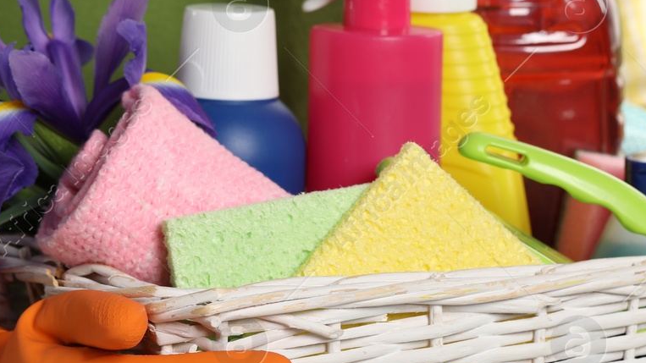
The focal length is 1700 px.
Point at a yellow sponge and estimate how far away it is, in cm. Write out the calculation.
Position in the image: (416, 227)
Endpoints: (328, 235), (520, 240)
Size in the image = √((520 − 328)² + (240 − 235)²) = 192 px
True size ≈ 8.2 cm
Depth = focal length × true size ÷ size in the image = 1700 × 8.2 ÷ 192 = 72.6 cm
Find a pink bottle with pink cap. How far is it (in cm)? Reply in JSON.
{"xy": [372, 78], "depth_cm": 78.8}
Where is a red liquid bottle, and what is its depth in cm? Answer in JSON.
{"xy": [552, 41], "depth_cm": 86.6}
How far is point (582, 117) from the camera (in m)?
0.873
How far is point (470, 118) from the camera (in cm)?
83.0
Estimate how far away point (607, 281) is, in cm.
71.5
